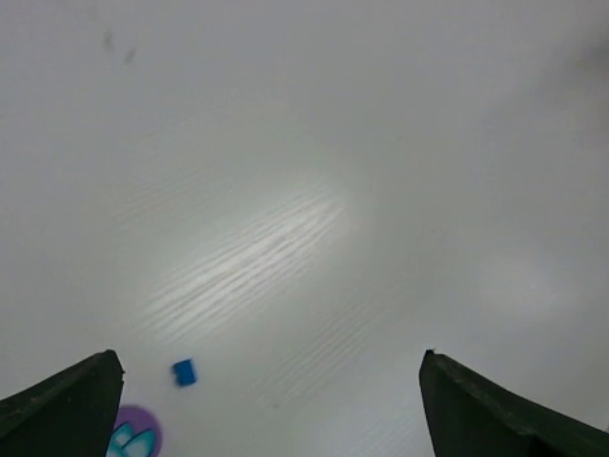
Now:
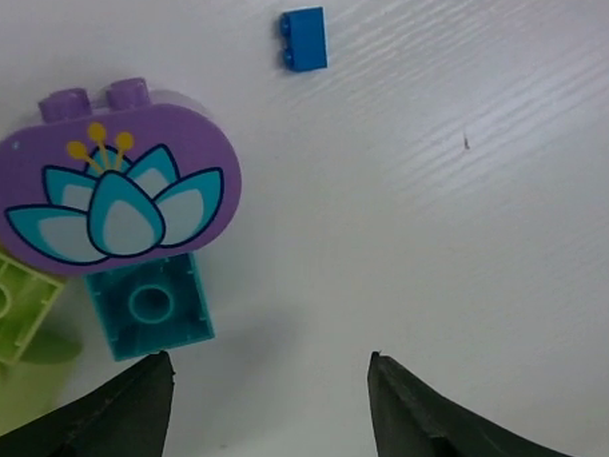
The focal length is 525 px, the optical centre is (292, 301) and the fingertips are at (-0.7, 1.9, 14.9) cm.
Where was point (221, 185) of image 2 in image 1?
[154, 435]
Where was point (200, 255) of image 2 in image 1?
out of view
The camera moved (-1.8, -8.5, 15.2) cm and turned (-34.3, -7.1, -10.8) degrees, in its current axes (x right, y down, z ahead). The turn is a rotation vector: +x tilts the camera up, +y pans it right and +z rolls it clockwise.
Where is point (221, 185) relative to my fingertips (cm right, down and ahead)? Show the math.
Match in image 1: (154, 435)
Lens distortion: small
With the camera's turn undone = (154, 435) rotated by (34.3, 7.1, 10.8) degrees = (227, 89)
Shift in y = 89 - 185 = -96 px
Pixels from centre = 89 - 301 = -212 px
Depth = (focal length × move down - pixels from centre × move ahead) / shift = (525 × (-8.5) - (-212) × 15.2) / (-96) = (-4462.5 - (-3222.4)) / (-96) = -1240.1 / (-96) = 12.9 cm
Right of the camera = (x - centre x) × depth / focal length = (221 - 292) × 12.9 / 525 = -1.7 cm
Down from the camera = (y - centre y) × depth / focal length = (185 - 301) × 12.9 / 525 = -2.9 cm
Offset = (right, down, depth) - fingertips = (-1.7, -2.9, 12.9) - (-0.7, 1.9, 14.9) = (-1.0, -4.8, -2.0) cm
Between the fingers? no
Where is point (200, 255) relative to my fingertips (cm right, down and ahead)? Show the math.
Match in image 1: out of view, so can't triangulate
Depth by eye ≈ 17.3 cm
Right of the camera = (x - centre x) × depth / focal length = (200 - 292) × 17.3 / 525 = -3.0 cm
Down from the camera = (y - centre y) × depth / focal length = (255 - 301) × 17.3 / 525 = -1.5 cm
Offset = (right, down, depth) - fingertips = (-3.0, -1.5, 17.3) - (-0.7, 1.9, 14.9) = (-2.3, -3.4, 2.4) cm
Between the fingers? no
